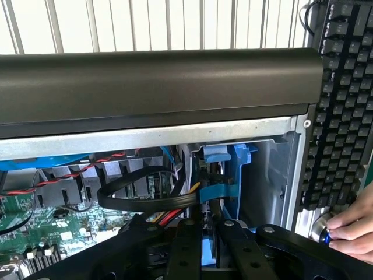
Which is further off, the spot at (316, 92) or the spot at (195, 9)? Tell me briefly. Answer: Farther: the spot at (195, 9)
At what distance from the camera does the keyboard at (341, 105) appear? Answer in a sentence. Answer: The depth is 30.0 centimetres.
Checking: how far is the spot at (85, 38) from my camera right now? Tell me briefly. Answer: Maybe 25.3 centimetres.
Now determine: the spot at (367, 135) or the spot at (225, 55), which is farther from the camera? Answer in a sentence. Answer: The spot at (367, 135) is further.
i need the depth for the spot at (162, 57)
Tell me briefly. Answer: 11.7 centimetres or so.
